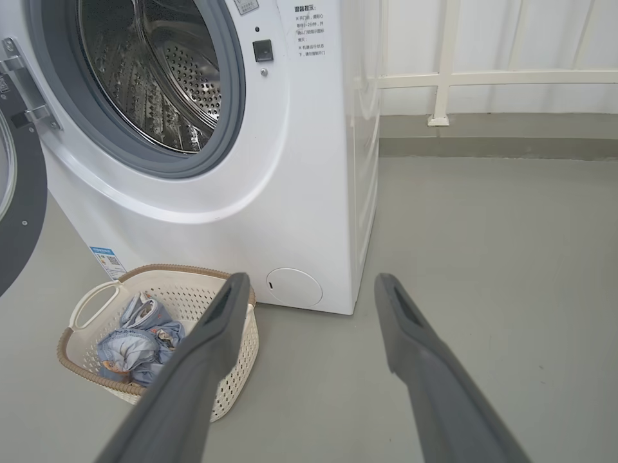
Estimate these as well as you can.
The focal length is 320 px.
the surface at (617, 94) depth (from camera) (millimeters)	1067
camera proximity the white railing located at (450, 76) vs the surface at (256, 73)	surface at (256, 73)
